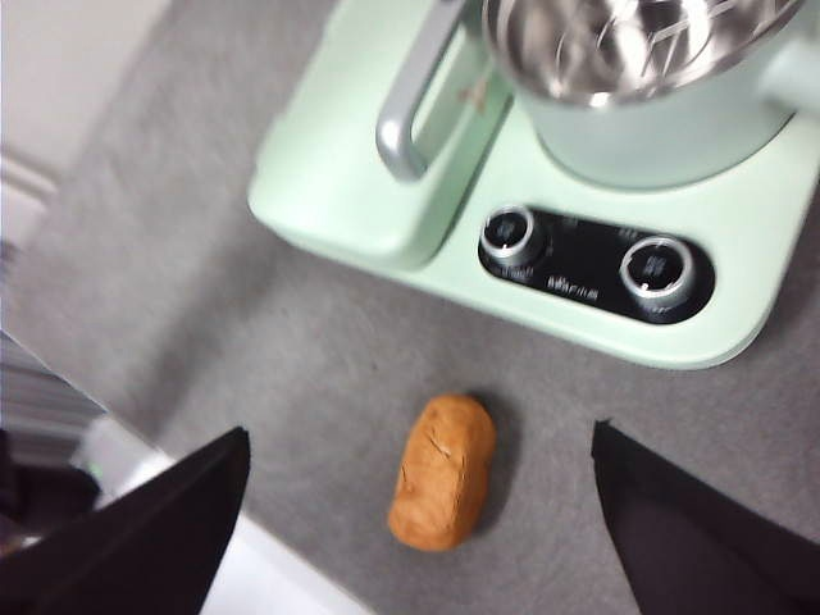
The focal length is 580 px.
Am I, at my fingertips, closer than 10 cm to the potato at x=440, y=493? Yes or no? no
How much more must the gripper move forward for its fingers to be level with the knob at x=659, y=265? A rough figure will do. 17 cm
Say whether the knob at x=659, y=265 is left of the gripper. Yes or no? no
